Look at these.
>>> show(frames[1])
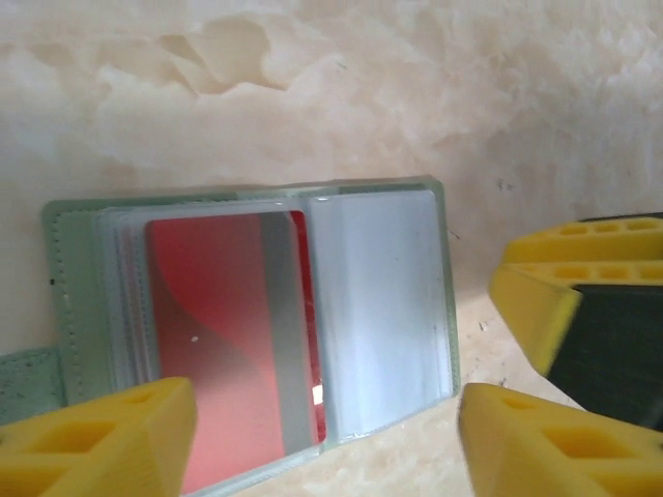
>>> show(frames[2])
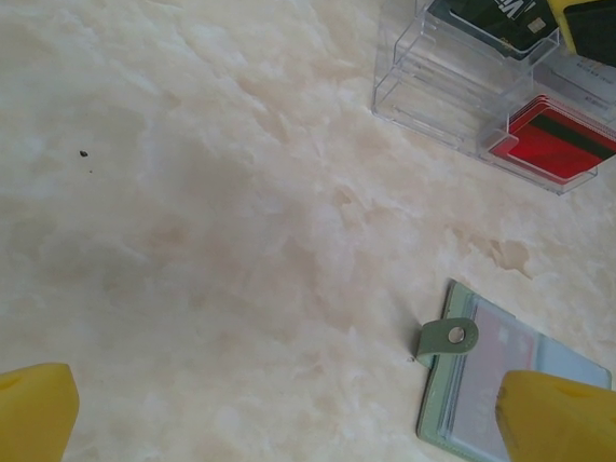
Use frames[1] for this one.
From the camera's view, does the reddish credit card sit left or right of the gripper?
left

